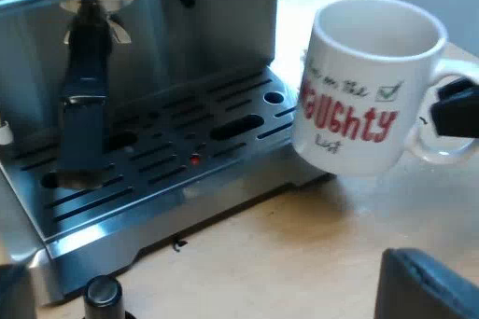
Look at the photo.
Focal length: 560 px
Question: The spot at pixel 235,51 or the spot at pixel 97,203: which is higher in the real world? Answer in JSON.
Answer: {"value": "spot at pixel 235,51"}

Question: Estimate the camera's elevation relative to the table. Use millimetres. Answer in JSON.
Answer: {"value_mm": 369}

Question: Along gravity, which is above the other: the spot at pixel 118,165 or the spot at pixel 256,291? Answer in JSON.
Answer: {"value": "spot at pixel 118,165"}

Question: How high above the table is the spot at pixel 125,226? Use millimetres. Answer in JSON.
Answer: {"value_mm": 54}

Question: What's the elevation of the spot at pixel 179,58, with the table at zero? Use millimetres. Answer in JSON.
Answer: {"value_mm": 91}

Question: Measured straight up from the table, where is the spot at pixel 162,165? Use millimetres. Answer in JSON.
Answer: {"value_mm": 56}

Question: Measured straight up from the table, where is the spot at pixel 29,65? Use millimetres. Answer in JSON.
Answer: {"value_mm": 130}

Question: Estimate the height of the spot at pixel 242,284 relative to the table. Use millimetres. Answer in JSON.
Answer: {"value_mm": 0}

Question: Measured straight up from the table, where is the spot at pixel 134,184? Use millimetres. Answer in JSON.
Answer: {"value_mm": 56}

